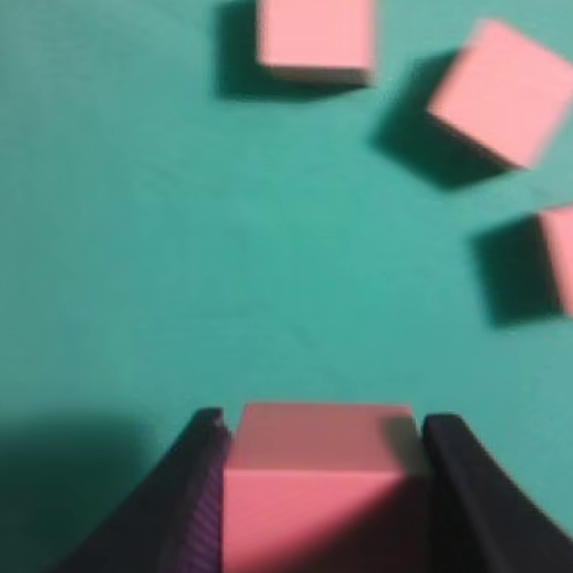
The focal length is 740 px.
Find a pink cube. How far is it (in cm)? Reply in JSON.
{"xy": [510, 91], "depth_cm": 20.1}
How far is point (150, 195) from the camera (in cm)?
24.5
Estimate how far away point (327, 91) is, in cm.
23.5
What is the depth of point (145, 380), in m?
0.25
